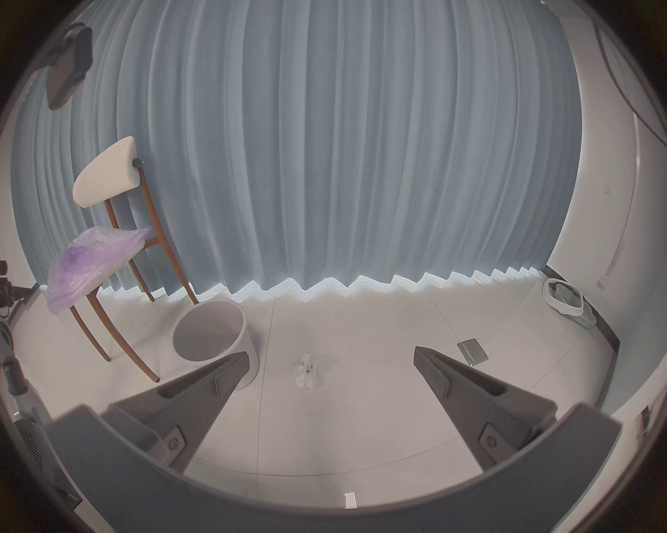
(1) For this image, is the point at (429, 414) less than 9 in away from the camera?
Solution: no
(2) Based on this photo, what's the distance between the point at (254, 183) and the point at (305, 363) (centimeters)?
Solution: The distance is about 63.5 cm.
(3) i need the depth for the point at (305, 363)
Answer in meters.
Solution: The point at (305, 363) sits about 0.503 m away.
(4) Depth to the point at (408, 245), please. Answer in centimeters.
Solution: The camera is 80.1 cm from the point at (408, 245).
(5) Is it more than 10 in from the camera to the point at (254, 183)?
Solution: yes
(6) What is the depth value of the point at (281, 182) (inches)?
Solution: 24.7 in or so.
